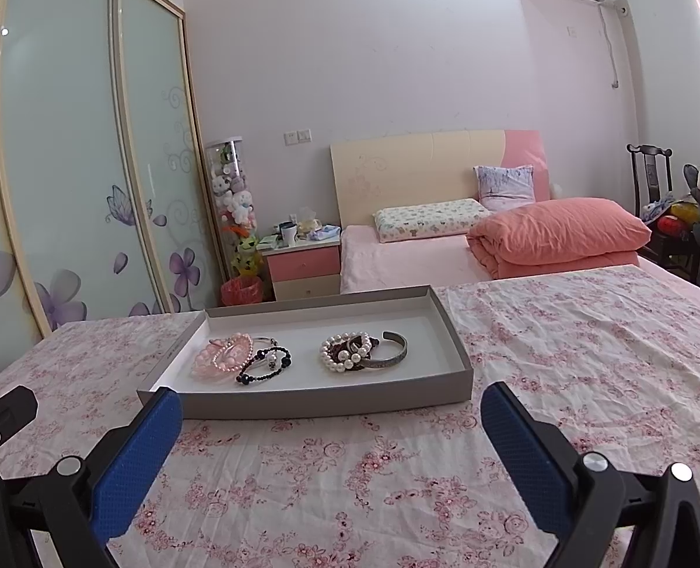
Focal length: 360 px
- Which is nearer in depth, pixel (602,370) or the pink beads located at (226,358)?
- pixel (602,370)
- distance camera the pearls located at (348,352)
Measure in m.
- about 0.373 m
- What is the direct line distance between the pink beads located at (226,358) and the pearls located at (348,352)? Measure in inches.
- about 5.6 in
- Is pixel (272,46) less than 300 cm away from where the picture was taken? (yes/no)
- yes
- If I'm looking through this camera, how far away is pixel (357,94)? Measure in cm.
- about 207.8 cm
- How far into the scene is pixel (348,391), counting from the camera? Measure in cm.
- about 28.8 cm
